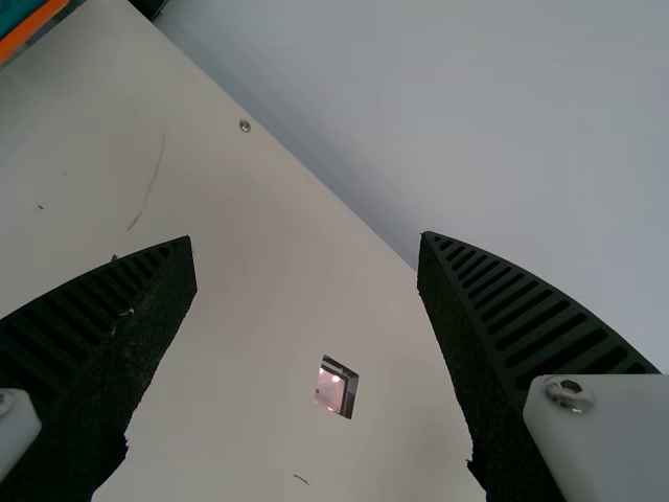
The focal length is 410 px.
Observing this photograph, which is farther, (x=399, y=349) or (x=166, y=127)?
(x=399, y=349)

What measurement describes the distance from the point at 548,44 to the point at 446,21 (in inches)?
4.11

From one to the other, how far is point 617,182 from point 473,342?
0.521 m

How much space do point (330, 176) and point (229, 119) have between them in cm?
18.5

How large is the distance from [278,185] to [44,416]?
42.3 cm

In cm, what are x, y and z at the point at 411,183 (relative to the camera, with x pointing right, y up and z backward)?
(10.9, 8.6, -58.1)

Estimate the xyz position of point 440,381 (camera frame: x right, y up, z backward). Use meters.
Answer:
(0.160, -0.207, -0.616)

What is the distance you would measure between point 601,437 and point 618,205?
560 millimetres

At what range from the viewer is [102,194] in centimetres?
32.6

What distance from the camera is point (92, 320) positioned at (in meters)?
0.091

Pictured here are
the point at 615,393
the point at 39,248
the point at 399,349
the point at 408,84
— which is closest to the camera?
the point at 615,393

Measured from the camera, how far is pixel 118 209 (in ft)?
1.087

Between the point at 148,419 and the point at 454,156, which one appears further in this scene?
the point at 454,156

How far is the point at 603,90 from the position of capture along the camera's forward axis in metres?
0.426

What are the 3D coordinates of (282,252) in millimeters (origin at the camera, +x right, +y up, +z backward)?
(-58, -9, -454)

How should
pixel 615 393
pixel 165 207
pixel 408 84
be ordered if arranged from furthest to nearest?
pixel 408 84
pixel 165 207
pixel 615 393

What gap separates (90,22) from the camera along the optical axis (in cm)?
36.3

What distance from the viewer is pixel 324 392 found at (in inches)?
17.30

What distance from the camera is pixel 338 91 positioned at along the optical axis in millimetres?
491

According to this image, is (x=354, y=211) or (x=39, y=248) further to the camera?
(x=354, y=211)

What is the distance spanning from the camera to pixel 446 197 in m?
0.583

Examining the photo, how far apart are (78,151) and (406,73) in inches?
13.27

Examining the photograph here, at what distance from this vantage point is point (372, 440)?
1.551 feet
